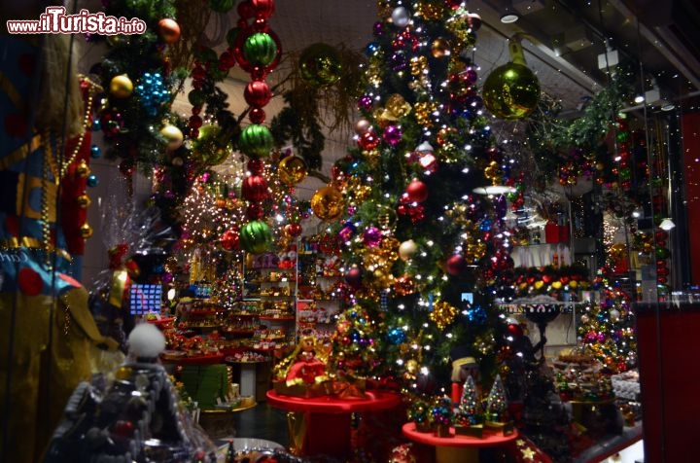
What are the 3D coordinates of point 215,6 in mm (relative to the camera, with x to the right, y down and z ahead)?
(-598, -1000, 2398)

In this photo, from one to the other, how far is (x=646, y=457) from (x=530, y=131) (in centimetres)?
345

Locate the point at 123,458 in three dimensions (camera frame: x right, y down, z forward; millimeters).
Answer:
(-411, 413, 981)

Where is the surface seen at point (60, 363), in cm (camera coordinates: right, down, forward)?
(-64, 29, 120)

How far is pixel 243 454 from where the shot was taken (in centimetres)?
230

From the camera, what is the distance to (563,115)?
529 centimetres

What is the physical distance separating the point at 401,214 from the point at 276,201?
2572mm

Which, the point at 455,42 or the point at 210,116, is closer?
the point at 210,116

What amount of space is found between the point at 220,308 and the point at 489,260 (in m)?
5.41

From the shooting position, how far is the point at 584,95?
5180 millimetres

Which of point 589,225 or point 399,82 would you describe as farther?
point 589,225

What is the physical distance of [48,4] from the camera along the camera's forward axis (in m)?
1.05

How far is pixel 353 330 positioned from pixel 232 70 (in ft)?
7.98

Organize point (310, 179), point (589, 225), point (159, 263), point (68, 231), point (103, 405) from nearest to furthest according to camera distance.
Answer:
point (103, 405) < point (68, 231) < point (159, 263) < point (589, 225) < point (310, 179)

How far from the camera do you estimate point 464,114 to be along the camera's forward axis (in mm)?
3809

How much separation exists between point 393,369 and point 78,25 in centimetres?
304

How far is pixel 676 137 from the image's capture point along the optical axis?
3.74 metres

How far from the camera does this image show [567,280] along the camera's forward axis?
4.77m

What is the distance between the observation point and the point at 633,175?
3.10 meters

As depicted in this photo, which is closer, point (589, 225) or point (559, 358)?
point (559, 358)

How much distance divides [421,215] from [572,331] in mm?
2986

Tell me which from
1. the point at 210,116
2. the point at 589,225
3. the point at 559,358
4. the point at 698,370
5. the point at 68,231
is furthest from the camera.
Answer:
the point at 589,225

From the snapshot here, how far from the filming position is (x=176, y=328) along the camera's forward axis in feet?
23.3
